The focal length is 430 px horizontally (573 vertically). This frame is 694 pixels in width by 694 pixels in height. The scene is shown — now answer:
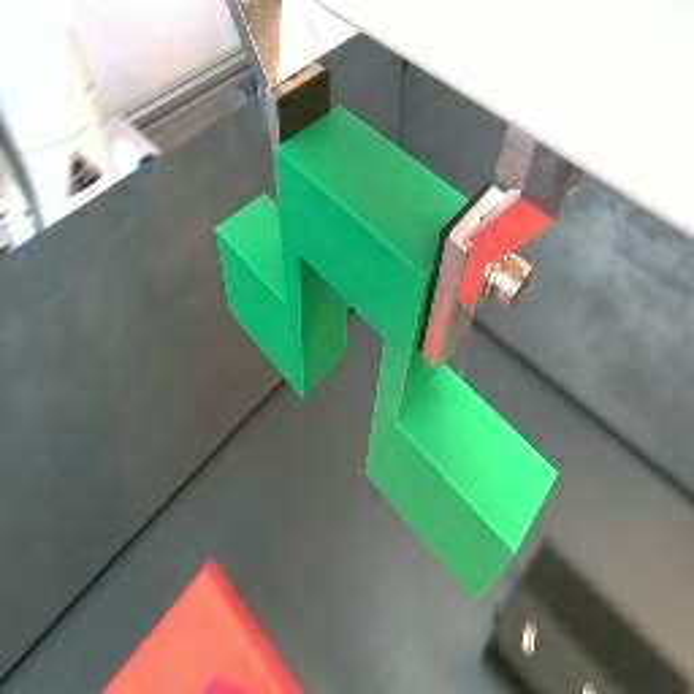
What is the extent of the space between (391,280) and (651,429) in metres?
0.429

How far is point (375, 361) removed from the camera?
493 mm

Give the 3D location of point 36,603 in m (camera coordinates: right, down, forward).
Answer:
(-0.246, 0.155, 0.342)

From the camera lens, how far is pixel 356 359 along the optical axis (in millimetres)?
493

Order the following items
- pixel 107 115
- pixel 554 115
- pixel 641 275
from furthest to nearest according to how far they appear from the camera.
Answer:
1. pixel 107 115
2. pixel 641 275
3. pixel 554 115

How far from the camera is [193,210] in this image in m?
0.412

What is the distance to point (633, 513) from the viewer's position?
40.9 cm

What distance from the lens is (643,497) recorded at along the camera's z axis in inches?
16.42

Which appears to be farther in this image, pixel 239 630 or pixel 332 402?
pixel 332 402

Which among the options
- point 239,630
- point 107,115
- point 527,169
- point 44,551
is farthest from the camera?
point 107,115

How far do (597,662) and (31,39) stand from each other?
2.089 ft

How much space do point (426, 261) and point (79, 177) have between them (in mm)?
469

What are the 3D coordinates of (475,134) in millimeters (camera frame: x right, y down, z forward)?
(158, -186, 486)

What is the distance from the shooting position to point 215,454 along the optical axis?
434 mm

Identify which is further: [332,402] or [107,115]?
[107,115]

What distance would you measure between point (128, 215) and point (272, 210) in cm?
22.1

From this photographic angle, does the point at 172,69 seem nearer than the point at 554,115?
No

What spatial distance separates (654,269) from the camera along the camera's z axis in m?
0.427

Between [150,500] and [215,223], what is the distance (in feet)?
0.685

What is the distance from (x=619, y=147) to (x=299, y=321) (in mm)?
139

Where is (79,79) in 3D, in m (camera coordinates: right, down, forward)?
(-0.264, -0.207, 0.428)

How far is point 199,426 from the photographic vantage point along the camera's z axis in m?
0.416

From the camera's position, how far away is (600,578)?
0.380m
